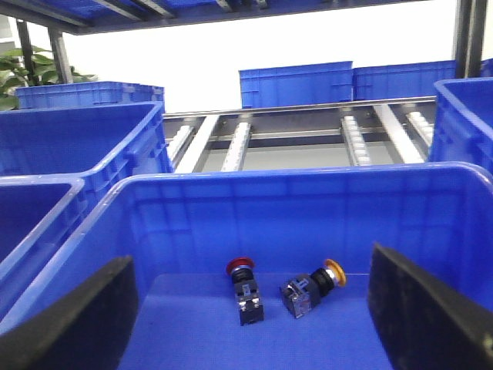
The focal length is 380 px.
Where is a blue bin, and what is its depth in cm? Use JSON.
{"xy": [313, 84], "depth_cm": 145.1}
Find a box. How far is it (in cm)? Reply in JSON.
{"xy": [463, 135], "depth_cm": 56.4}
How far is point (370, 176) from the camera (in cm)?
44.5
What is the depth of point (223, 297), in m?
0.51
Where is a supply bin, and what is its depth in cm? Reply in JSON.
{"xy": [102, 146], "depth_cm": 83.4}
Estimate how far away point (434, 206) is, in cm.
45.5
